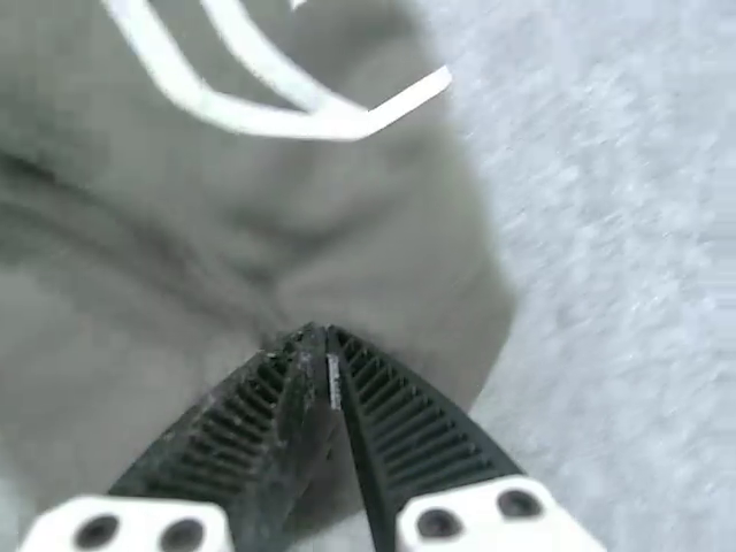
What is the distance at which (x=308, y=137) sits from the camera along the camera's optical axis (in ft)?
0.52

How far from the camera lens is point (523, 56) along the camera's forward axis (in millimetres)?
184

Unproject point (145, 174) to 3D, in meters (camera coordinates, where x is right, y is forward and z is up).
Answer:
(-0.062, 0.150, 0.028)

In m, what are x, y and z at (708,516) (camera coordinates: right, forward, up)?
(0.151, 0.227, -0.106)

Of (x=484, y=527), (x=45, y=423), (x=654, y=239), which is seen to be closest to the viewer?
(x=484, y=527)

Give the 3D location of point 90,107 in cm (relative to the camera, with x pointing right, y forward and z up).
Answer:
(-7.6, 14.7, 4.6)

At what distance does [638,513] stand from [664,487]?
1.5cm

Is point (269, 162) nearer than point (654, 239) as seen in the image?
Yes

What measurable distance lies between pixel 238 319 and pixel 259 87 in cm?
7.0

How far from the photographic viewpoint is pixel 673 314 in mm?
211

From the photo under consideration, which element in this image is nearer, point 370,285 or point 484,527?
point 484,527

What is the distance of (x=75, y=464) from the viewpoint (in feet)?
0.47

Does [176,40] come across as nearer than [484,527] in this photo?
No

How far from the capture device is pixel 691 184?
0.676 feet

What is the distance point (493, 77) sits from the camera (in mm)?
182

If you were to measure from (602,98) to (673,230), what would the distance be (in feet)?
0.20

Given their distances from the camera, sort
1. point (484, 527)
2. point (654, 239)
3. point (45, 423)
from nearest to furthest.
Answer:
point (484, 527) → point (45, 423) → point (654, 239)

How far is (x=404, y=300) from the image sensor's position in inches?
6.46

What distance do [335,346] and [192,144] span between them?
0.242 ft

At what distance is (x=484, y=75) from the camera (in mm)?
181

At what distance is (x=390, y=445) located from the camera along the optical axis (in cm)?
9.4

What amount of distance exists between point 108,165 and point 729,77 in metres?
0.23

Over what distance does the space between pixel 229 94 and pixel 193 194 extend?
32mm
